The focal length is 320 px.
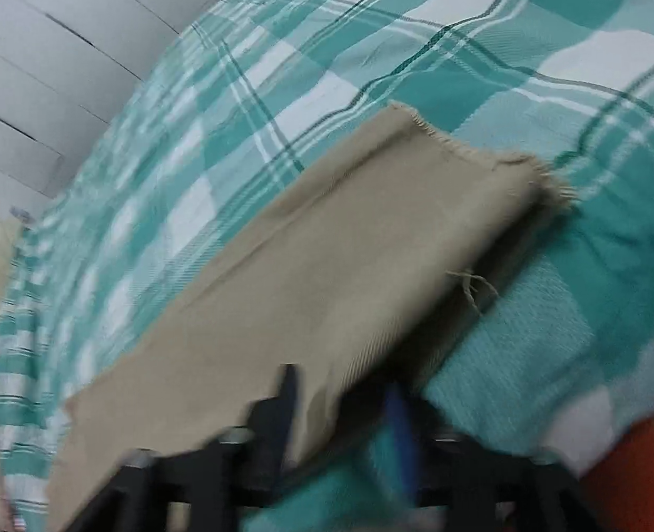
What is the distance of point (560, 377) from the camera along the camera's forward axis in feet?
0.279

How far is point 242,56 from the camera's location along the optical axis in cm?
43.7

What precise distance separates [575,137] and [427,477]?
147mm

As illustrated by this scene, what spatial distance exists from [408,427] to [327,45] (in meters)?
0.363

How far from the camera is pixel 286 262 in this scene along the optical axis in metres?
0.194

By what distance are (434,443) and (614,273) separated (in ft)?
0.281

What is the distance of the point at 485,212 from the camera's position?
0.104 metres

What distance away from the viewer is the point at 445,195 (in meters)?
0.139

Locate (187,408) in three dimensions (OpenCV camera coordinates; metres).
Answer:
(-0.094, 0.093, 0.187)

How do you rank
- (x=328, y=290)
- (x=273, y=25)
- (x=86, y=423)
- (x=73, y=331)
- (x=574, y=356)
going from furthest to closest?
(x=73, y=331), (x=273, y=25), (x=86, y=423), (x=328, y=290), (x=574, y=356)

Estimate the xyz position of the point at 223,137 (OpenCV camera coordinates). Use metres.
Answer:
(-0.121, -0.150, 0.343)

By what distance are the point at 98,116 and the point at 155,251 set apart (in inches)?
86.27

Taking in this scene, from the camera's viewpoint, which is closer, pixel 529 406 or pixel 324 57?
pixel 529 406

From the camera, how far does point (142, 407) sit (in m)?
0.223

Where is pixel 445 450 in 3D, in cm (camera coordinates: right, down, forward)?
(2.8, 4.3, 6.4)

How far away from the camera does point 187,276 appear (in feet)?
0.895

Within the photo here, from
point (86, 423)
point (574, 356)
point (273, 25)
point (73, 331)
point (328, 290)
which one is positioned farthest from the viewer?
point (73, 331)

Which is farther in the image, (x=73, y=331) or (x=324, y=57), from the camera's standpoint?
(x=73, y=331)

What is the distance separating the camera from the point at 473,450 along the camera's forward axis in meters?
0.062

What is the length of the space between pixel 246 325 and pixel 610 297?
186 millimetres

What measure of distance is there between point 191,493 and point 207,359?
0.515 feet

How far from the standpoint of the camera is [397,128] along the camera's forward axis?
0.598 ft

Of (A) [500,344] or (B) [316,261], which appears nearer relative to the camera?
(A) [500,344]
